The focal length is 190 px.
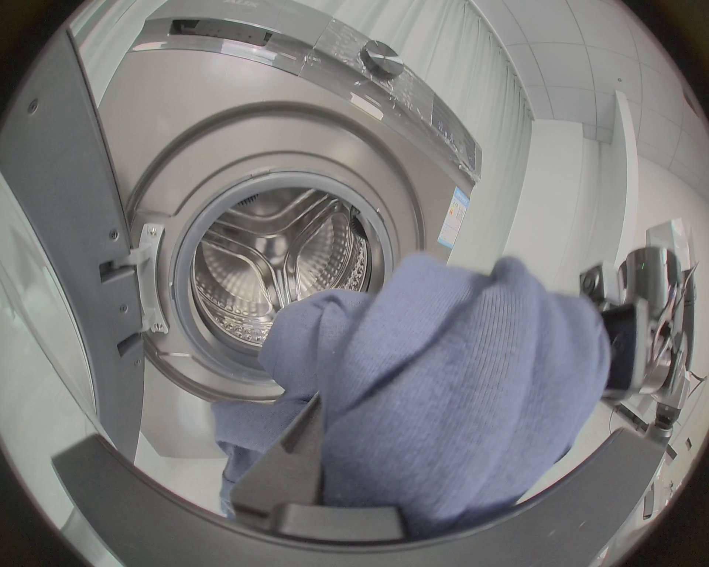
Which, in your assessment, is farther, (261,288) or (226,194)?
(261,288)

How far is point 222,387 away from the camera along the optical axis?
0.24m

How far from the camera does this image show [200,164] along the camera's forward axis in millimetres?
140

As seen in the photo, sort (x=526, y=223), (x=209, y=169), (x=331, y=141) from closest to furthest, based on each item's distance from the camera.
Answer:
(x=209, y=169)
(x=331, y=141)
(x=526, y=223)

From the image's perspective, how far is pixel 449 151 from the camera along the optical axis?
10.18 inches

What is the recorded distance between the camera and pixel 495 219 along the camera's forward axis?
1.56 meters

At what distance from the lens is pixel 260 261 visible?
475mm

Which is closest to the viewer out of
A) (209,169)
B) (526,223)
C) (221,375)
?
(209,169)

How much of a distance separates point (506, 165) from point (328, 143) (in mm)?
2145

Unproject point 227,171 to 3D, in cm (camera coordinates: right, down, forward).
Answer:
(-12.9, -11.3, 15.7)

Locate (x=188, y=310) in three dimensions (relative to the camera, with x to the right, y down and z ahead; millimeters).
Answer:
(-200, 34, 186)

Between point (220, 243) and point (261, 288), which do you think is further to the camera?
point (261, 288)

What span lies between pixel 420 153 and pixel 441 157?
0.05m

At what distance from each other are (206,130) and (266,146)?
6.6 cm

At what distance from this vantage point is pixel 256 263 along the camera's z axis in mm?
471

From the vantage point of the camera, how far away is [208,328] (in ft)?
0.82

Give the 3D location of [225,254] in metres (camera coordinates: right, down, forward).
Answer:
(-0.325, -0.070, 0.425)

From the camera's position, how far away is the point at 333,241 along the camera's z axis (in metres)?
0.58

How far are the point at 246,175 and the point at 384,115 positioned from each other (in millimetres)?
183

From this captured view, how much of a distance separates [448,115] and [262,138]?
0.980 ft

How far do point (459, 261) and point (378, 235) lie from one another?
57.72 inches

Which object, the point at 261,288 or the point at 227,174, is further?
the point at 261,288

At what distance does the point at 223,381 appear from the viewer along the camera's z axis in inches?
9.39
